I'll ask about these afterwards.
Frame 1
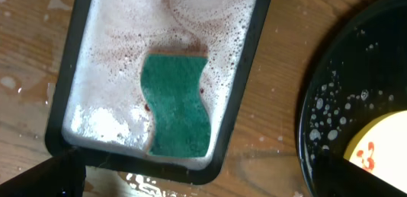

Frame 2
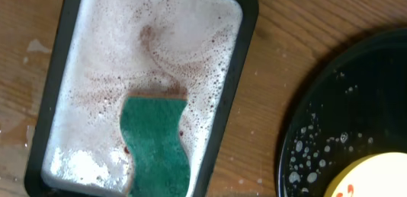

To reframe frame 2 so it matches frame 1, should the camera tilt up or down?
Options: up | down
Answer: down
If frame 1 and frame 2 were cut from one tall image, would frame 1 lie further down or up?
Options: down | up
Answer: down
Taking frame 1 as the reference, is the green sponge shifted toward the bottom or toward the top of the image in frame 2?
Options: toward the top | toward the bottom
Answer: toward the bottom
